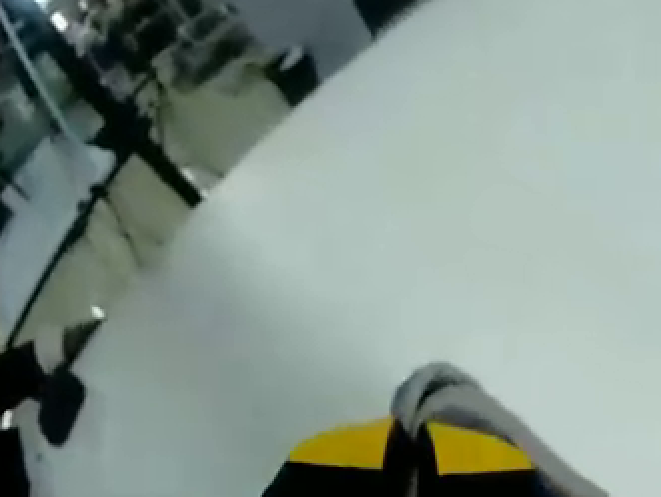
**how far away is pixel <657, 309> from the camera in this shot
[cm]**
I'd estimate 19.1 cm.

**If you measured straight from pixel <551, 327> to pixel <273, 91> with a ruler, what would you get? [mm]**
That's roughly 2530 mm.

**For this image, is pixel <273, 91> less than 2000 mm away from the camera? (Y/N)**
N.

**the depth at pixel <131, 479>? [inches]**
Maybe 12.5 in.

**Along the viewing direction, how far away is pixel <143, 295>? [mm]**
It's roughly 476 mm from the lens.

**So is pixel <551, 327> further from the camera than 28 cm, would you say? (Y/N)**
N.

